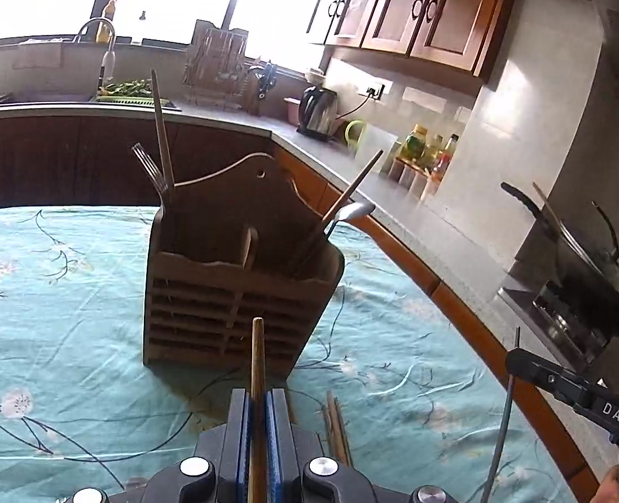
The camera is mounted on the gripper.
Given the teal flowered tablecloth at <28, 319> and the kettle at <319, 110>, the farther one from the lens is the kettle.
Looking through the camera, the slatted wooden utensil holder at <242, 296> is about 285 millimeters away.
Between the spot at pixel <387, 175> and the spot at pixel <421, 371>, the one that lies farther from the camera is the spot at pixel <387, 175>.
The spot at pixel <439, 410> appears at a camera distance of 385 millimeters.
